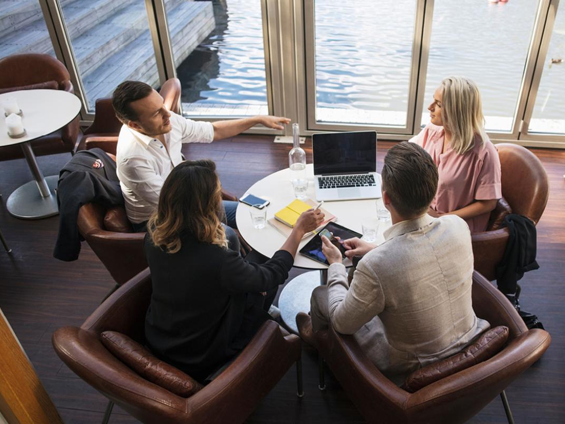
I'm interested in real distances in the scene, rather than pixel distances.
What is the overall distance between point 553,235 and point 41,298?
3.45m

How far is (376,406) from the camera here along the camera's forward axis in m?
1.67

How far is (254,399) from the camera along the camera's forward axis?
6.06ft

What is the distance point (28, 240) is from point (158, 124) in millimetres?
1688

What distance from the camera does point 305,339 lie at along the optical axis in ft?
7.24

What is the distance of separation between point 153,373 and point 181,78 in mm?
3645

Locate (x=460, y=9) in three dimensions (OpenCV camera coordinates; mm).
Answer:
(1426, -1623, 3812)

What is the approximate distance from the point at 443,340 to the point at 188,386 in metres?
0.89

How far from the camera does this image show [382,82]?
171 inches

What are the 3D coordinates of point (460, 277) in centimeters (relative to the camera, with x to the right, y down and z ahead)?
(60, 22, 160)

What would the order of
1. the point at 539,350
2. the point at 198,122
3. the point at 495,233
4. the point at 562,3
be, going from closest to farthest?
1. the point at 539,350
2. the point at 495,233
3. the point at 198,122
4. the point at 562,3

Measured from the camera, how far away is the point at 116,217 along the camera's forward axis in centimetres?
252

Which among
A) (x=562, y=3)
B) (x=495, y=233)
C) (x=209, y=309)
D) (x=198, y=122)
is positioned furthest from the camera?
(x=562, y=3)

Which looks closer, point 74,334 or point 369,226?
point 74,334

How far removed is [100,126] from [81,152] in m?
1.30

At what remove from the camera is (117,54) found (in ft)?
16.8

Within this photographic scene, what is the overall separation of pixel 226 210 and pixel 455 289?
1.54 meters

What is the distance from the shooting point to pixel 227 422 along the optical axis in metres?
1.73

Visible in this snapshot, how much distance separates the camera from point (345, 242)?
2083 millimetres

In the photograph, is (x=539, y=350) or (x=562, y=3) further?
(x=562, y=3)

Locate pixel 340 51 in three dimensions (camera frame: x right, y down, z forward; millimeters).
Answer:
(514, -1428, 4246)

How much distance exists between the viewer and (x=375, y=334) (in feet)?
6.20

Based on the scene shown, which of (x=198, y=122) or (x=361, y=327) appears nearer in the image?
(x=361, y=327)
